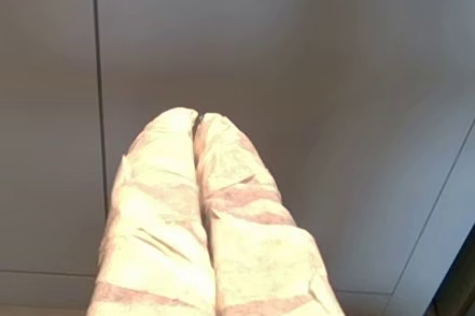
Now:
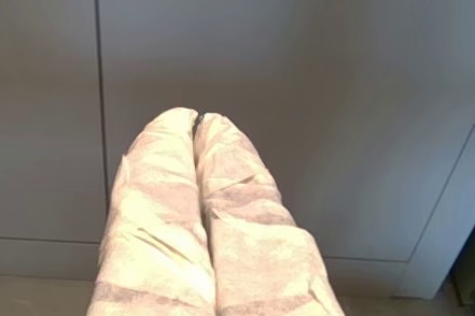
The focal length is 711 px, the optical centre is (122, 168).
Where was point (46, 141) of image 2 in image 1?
[51, 184]
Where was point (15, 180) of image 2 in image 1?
[21, 218]
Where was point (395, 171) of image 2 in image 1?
[378, 213]
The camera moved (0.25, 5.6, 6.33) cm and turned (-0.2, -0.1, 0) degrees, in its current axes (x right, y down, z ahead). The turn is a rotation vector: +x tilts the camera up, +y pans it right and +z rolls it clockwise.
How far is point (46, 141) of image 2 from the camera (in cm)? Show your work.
In image 1: (51, 184)
Lens distortion: small
With the camera's turn undone = (51, 184) rotated by (0.2, 0.1, 0) degrees = (52, 182)
Shift in y = 182 - 141 = 41 px
Pixels from centre = 182 - 168 = 14 px
Depth = (focal length * move down - pixels from centre * move ahead) / shift = (711 * 5.6 - 14 * 6.33) / 41 = (3981.6 - 88.62) / 41 = 3892.98 / 41 = 95.0 cm
